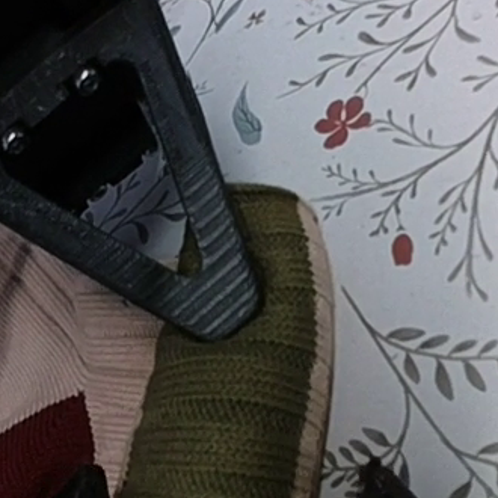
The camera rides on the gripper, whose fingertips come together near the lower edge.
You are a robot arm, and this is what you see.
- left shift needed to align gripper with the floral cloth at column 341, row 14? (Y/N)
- N
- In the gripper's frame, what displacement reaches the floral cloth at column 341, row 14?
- 4.0 cm right, then 8.4 cm up, then 13.0 cm forward
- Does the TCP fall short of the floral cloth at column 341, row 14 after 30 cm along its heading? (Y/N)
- N
